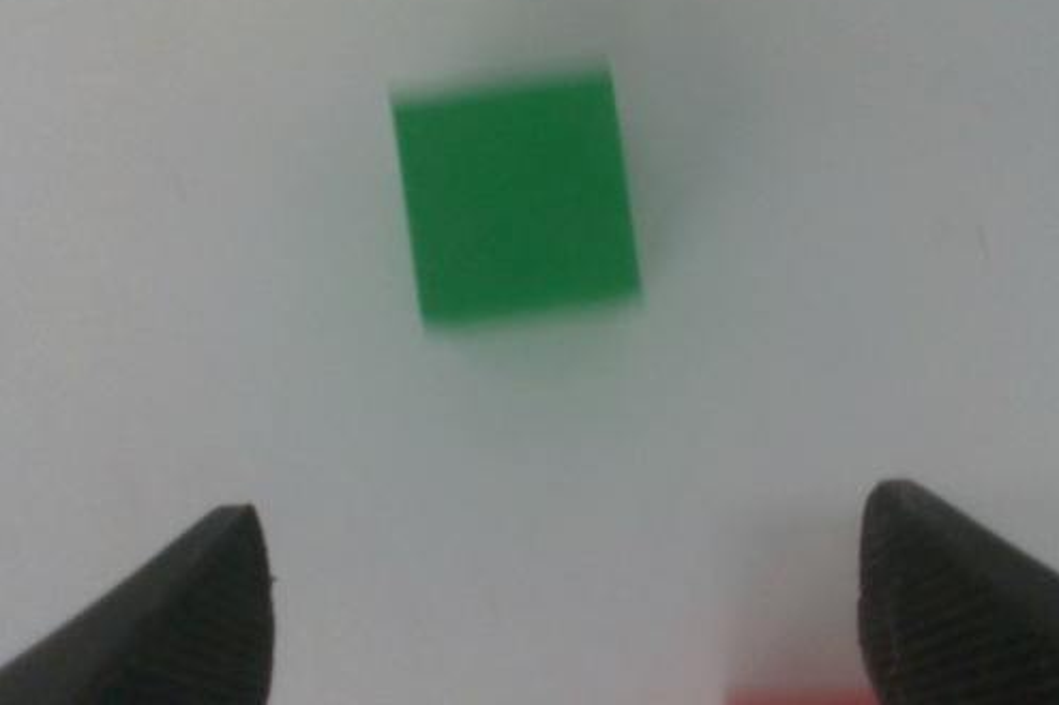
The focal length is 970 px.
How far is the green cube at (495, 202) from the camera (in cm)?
20.0
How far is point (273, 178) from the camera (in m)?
0.264
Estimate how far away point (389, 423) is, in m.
0.262
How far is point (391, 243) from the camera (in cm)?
26.4
